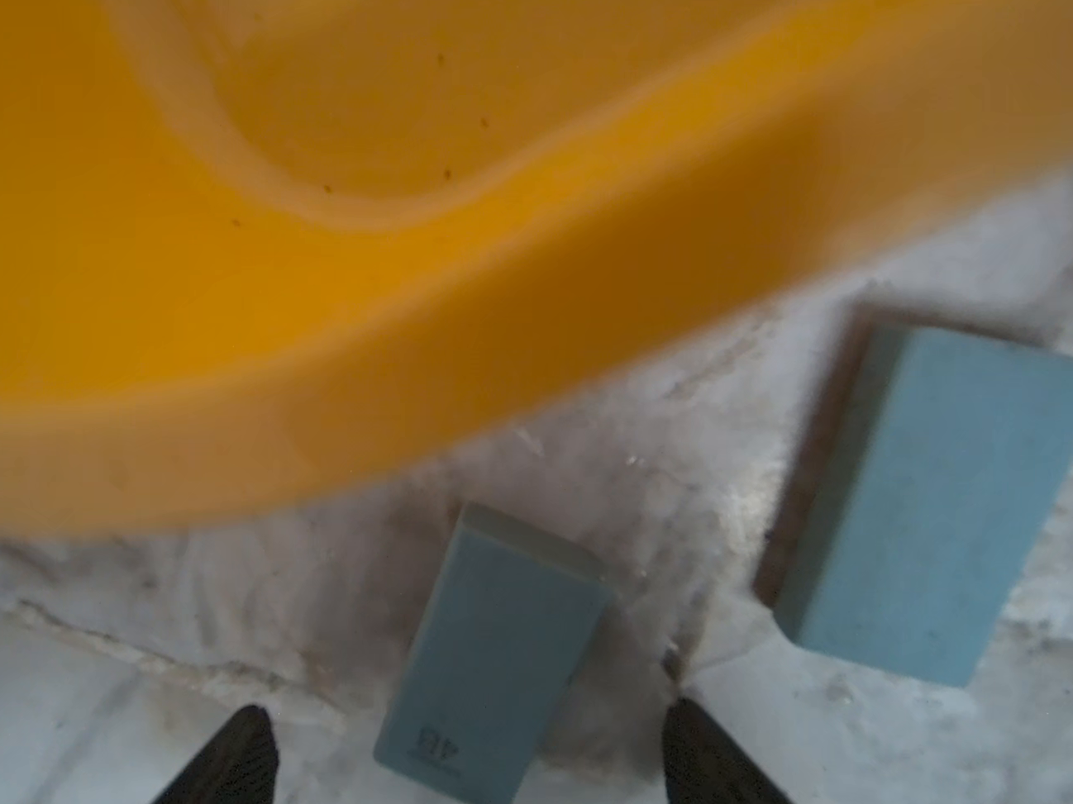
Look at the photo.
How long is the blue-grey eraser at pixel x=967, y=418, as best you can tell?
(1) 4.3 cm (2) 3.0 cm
1
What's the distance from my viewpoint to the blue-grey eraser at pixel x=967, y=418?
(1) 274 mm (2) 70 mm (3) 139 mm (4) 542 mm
2
